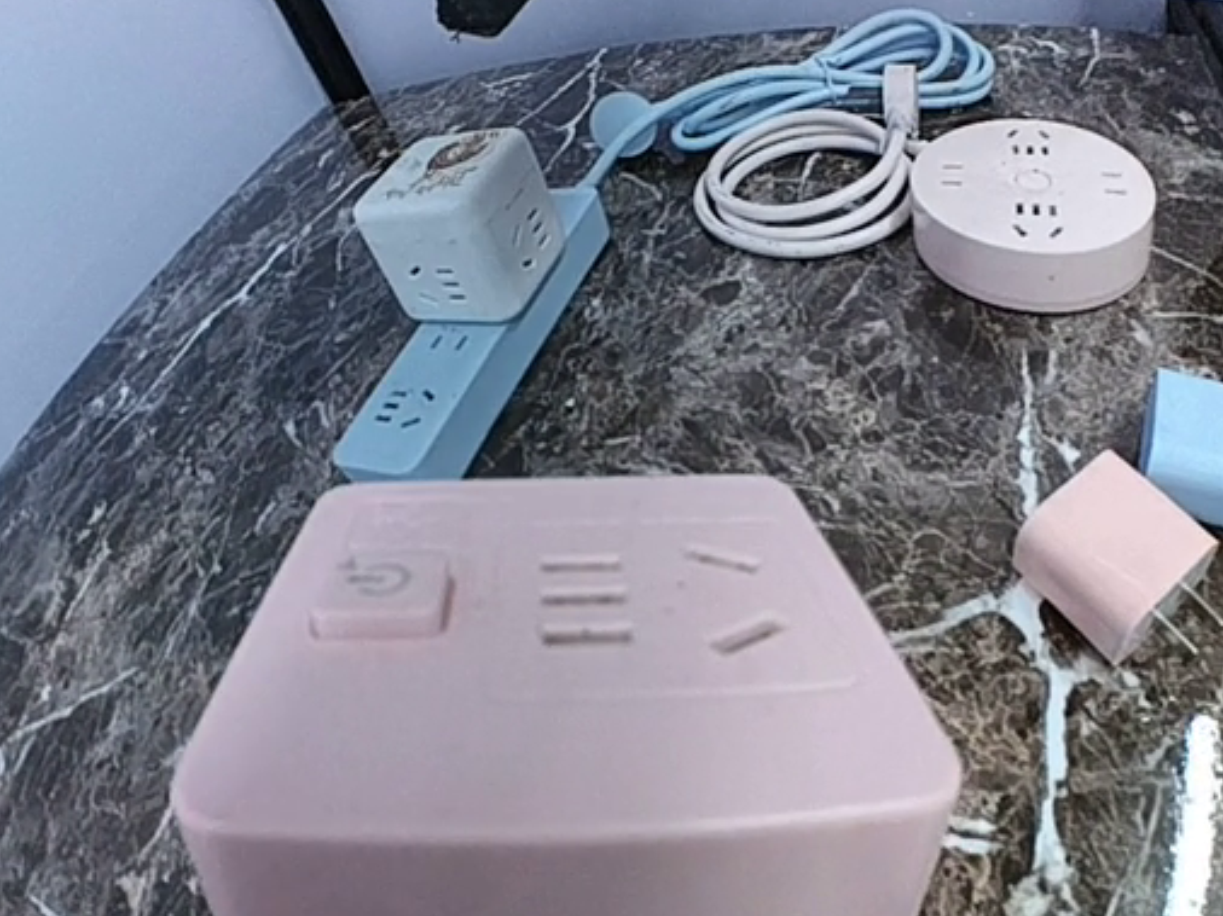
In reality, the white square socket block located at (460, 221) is 70 millimetres wide.
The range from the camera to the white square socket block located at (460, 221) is 275 millimetres.
